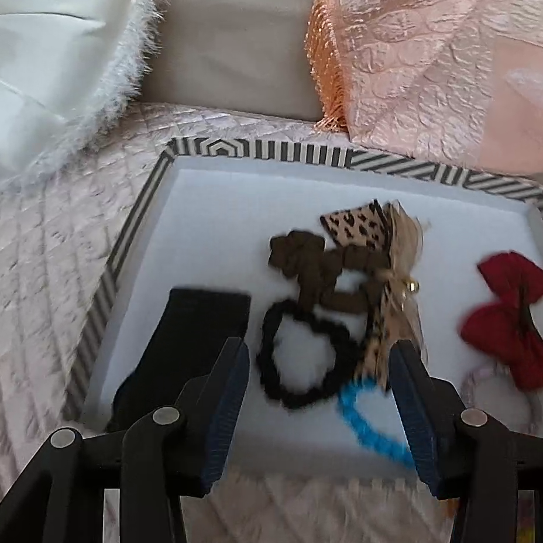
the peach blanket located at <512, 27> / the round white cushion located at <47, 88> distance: 406 millimetres
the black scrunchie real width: 55 millimetres
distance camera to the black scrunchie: 207 millimetres
